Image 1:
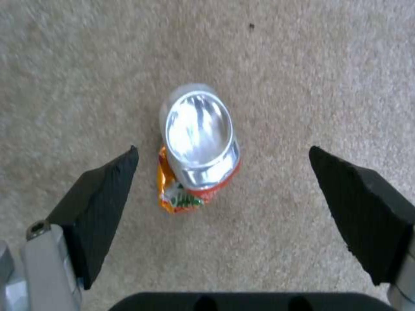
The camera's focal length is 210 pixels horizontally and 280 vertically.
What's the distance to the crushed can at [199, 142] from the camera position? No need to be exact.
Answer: About 15 centimetres.
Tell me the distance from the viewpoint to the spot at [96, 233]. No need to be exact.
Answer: About 8 centimetres.
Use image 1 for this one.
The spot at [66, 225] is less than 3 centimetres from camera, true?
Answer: Nope.
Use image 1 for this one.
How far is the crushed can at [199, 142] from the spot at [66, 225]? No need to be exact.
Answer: About 10 centimetres.
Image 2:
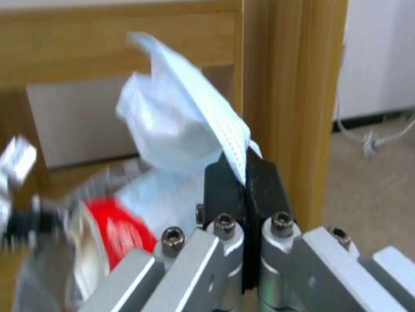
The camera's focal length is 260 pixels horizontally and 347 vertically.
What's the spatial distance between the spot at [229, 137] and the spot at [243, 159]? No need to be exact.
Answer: About 1 centimetre.
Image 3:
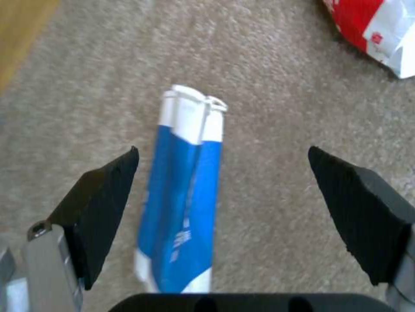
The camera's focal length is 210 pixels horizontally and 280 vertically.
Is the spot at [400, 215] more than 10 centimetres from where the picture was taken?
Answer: Nope.
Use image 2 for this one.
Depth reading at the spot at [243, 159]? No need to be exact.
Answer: About 12 centimetres.
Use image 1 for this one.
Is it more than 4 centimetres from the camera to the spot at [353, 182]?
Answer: Yep.
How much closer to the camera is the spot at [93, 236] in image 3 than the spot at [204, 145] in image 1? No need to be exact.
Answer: 7 centimetres.
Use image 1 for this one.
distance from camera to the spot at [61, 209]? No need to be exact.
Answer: About 8 centimetres.
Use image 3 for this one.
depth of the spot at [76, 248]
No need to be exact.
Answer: About 7 centimetres.
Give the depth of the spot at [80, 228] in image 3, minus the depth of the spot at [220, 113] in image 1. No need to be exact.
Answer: -8 centimetres.
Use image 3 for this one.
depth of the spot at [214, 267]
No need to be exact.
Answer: About 20 centimetres.
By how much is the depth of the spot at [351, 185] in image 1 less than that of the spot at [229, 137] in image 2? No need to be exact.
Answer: 4 centimetres.
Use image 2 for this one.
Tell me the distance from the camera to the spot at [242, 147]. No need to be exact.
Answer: About 13 centimetres.
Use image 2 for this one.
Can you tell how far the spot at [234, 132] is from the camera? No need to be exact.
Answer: About 13 centimetres.
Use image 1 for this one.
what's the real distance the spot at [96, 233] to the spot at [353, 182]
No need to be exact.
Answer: About 11 centimetres.
